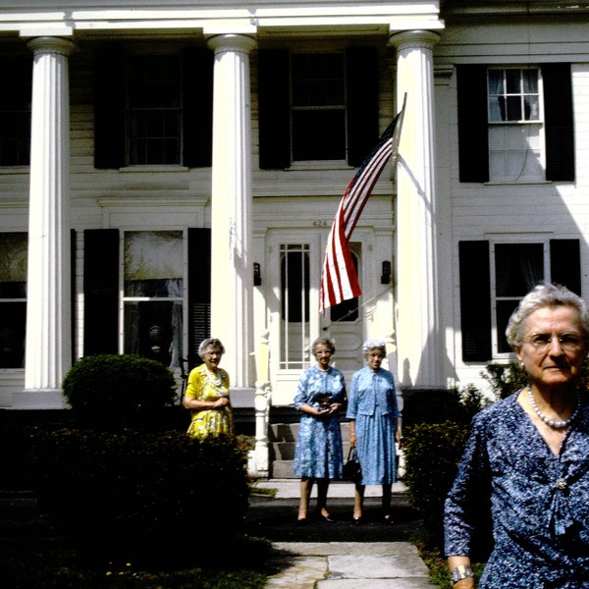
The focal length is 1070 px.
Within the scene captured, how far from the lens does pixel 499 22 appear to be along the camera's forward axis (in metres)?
17.3

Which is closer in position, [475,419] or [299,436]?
[475,419]

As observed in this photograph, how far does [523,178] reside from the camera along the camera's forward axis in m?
17.4

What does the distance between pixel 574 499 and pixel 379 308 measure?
13.9 m

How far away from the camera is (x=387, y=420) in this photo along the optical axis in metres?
10.6

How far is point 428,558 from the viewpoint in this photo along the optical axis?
8.34m

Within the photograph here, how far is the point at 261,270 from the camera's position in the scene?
56.7 ft

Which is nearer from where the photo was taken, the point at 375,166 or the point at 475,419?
the point at 475,419

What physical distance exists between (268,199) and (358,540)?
8.91 m

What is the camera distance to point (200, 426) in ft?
34.6

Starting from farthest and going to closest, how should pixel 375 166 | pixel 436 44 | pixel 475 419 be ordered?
1. pixel 436 44
2. pixel 375 166
3. pixel 475 419

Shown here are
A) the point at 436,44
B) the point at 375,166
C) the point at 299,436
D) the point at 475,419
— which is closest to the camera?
the point at 475,419

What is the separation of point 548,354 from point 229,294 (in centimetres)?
1192

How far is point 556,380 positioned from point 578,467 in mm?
298

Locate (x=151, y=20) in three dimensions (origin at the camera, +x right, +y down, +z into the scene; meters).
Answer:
(-2.13, -4.09, 15.94)

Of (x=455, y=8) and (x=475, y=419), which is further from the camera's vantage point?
(x=455, y=8)

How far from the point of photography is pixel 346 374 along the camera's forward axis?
17328 millimetres

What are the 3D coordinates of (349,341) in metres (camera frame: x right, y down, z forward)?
(0.90, 0.76, 17.42)

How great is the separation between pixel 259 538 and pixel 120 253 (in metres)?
9.23

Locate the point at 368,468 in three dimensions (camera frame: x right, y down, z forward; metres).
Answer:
(0.72, 1.70, 10.44)

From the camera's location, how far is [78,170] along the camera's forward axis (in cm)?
1772

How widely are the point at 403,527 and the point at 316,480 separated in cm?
105

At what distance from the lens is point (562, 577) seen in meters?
3.36
